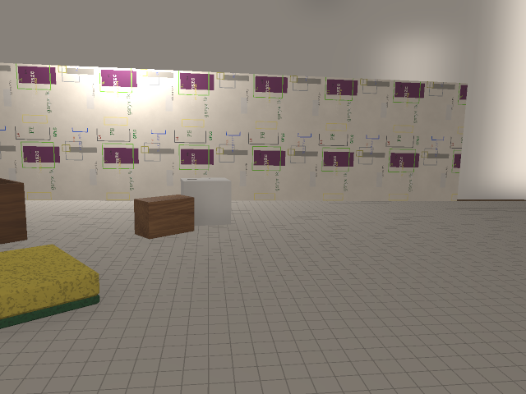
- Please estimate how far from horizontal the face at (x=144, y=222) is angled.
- around 90°
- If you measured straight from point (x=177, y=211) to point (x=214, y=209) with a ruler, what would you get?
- around 2.9 in
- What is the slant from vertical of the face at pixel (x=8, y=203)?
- around 0°
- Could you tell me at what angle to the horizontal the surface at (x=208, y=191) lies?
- around 90°
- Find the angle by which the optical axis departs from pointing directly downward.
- around 82°
